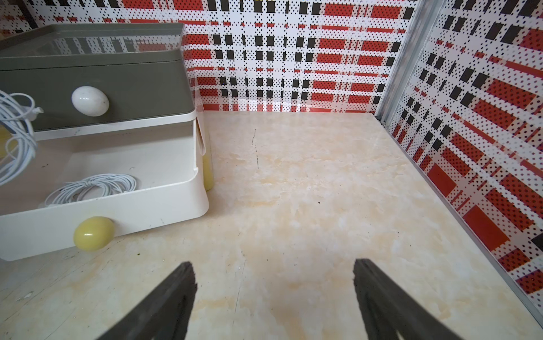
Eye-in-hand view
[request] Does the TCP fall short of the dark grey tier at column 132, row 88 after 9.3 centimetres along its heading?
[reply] Yes
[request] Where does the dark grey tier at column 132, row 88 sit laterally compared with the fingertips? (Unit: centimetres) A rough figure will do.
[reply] 16 centimetres left
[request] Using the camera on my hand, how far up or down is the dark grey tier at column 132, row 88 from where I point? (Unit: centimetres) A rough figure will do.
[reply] 7 centimetres up
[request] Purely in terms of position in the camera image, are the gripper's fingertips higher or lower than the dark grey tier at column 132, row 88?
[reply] Lower
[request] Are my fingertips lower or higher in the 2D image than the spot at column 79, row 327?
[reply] Higher
